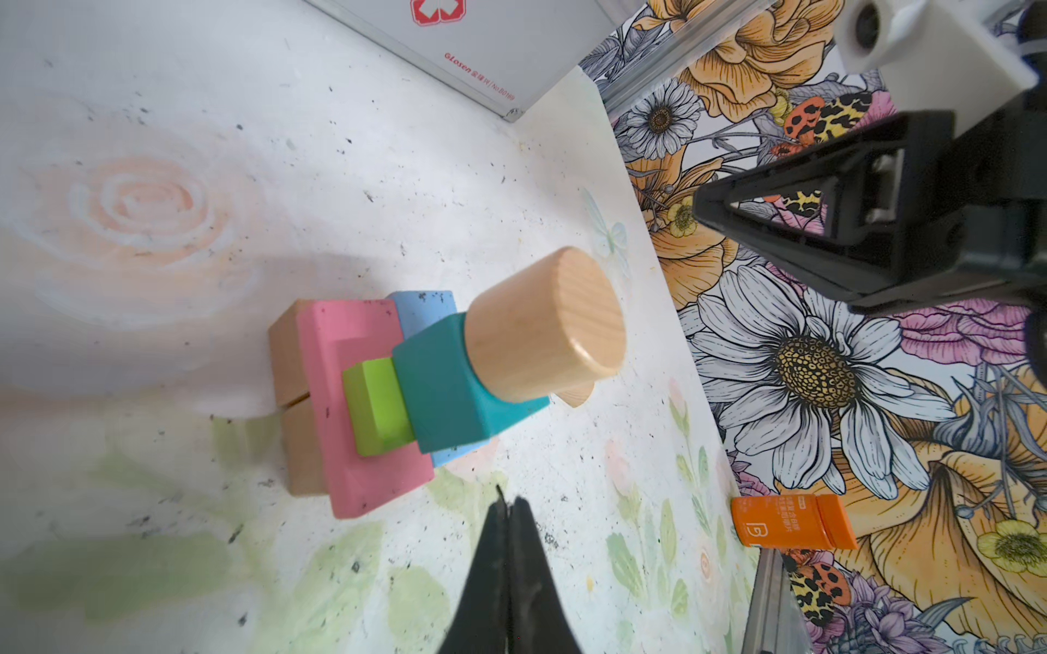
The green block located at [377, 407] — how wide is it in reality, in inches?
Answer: The green block located at [377, 407]: about 0.6 inches.
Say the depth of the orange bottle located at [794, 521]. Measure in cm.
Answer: Approximately 41.4 centimetres.
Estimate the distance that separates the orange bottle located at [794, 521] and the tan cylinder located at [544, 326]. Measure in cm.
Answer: Just about 50.9 centimetres.
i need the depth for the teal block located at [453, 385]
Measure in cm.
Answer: 9.3 centimetres, roughly.
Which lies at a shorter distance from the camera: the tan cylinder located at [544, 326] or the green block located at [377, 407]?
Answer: The tan cylinder, I think.
